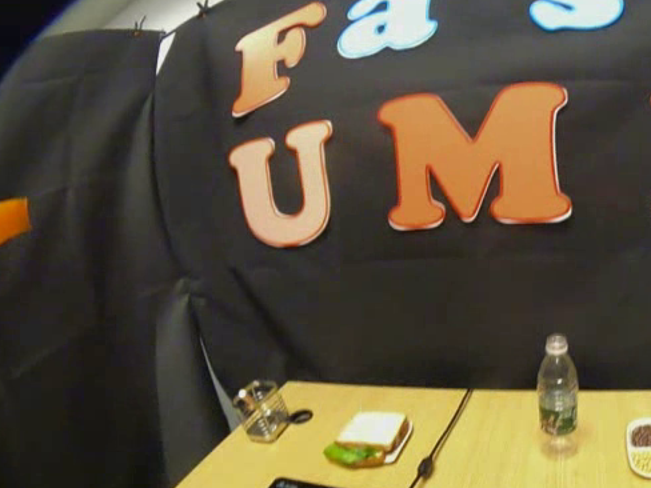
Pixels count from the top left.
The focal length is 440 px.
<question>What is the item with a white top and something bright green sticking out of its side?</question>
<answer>A sandwich</answer>
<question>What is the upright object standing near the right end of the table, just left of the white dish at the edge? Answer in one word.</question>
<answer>Bottle</answer>
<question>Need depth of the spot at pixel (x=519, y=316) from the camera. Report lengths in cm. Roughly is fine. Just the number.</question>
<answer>76</answer>
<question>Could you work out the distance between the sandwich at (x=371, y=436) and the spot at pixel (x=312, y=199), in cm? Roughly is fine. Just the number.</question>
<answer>60</answer>
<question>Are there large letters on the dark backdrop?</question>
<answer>Yes, there are.</answer>
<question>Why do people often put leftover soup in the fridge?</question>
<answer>Keeping it cold slows the growth of bacteria, so it stays safe to eat for longer.</answer>
